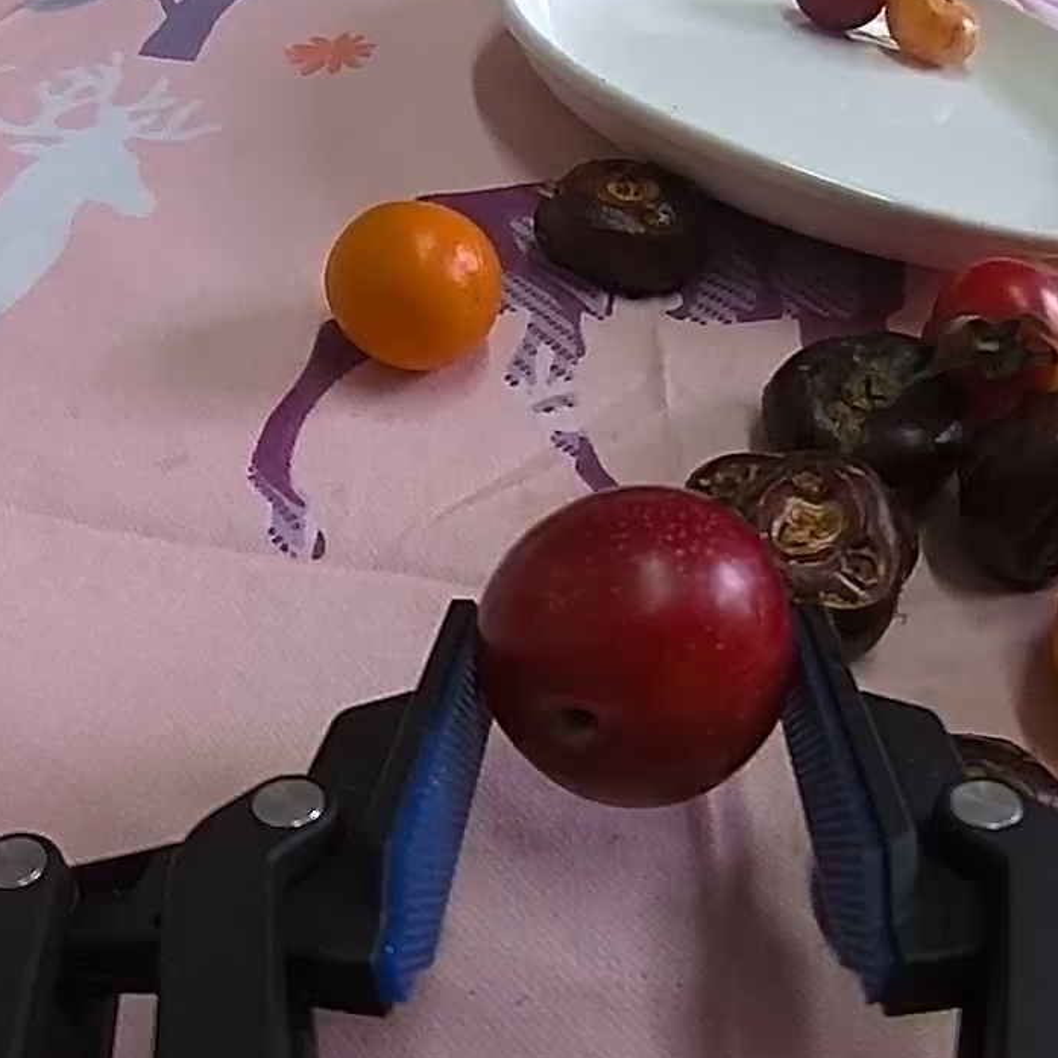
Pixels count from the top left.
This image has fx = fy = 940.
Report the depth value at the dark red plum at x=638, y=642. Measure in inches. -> It's about 3.8in away.
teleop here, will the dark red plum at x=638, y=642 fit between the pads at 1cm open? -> No.
